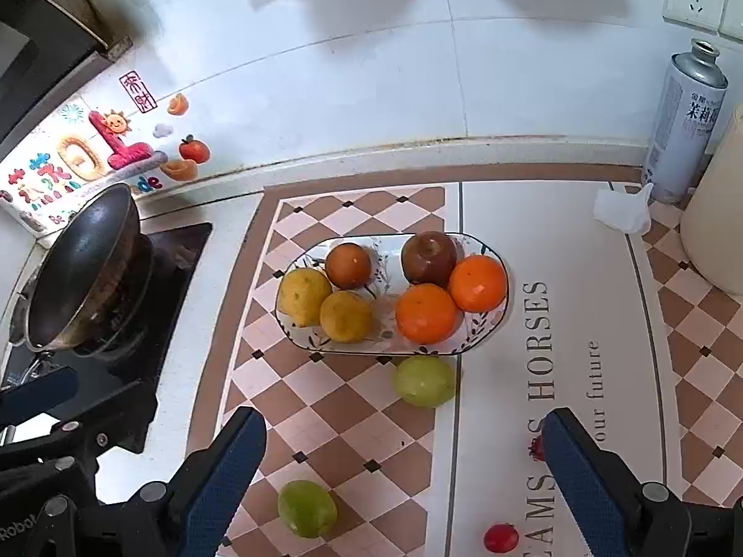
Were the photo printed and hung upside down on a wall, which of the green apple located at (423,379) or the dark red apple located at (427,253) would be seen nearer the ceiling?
the green apple
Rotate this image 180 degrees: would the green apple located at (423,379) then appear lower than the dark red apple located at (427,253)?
no
